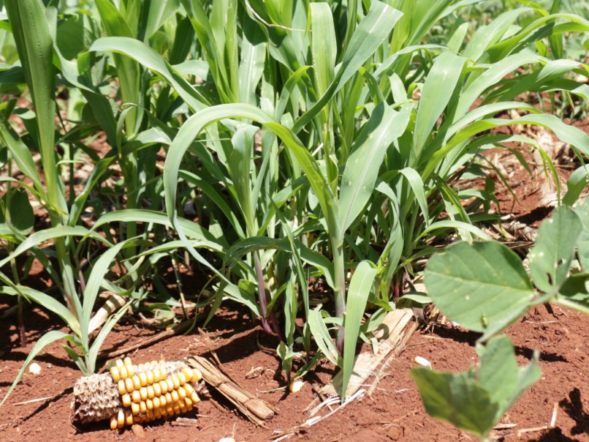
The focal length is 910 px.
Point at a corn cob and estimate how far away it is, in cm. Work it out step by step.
Position in the image: (137, 393)
Edges: (71, 404), (199, 382)
Size in the image = sqrt((199 - 71)**2 + (404 - 382)**2) = 130 px
Physical size ~ 11.0 cm
Depth = focal length * physical size / size in the image = 910 * 11.0 / 130 = 77.0 cm
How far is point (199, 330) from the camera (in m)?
0.928
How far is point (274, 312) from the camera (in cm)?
90.8
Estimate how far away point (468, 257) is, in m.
0.558
